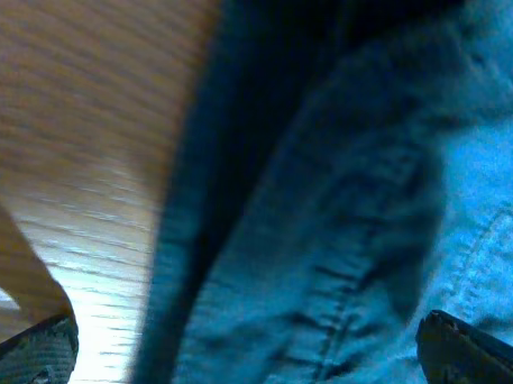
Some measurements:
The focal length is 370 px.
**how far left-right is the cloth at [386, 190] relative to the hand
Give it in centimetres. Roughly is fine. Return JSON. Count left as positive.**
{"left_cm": -5}

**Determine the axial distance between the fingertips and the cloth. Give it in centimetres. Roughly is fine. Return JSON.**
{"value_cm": 6}

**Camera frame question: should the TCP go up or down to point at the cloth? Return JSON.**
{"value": "up"}

